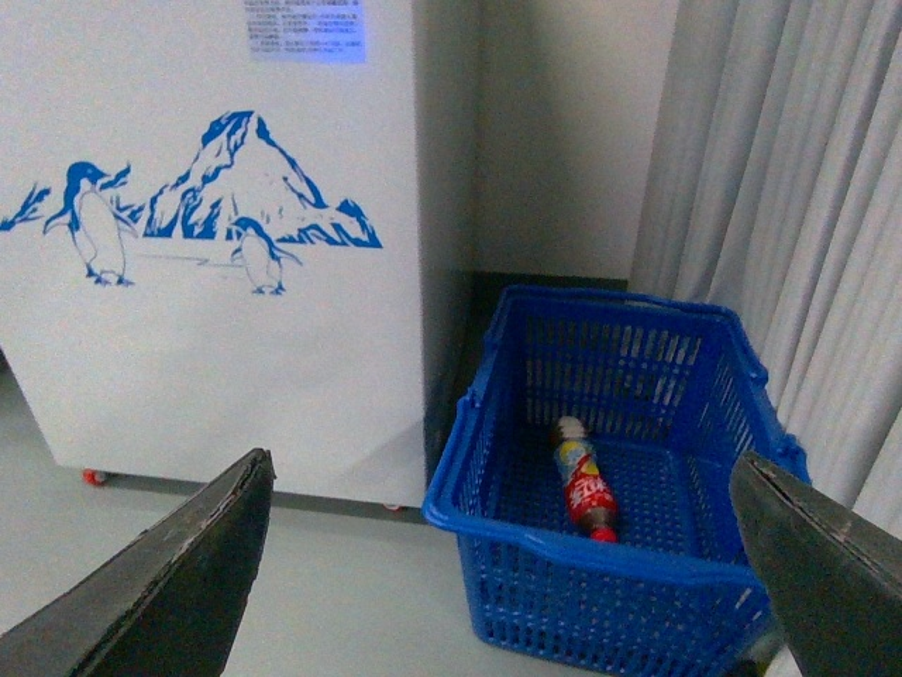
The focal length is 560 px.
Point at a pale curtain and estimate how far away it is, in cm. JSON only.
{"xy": [791, 213], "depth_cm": 51.5}
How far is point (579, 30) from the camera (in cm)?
76.8
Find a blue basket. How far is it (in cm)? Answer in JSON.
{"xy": [619, 594], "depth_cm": 51.2}
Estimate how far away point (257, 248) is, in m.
0.545
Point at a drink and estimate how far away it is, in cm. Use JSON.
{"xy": [584, 480], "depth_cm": 74.5}
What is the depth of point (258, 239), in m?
0.539
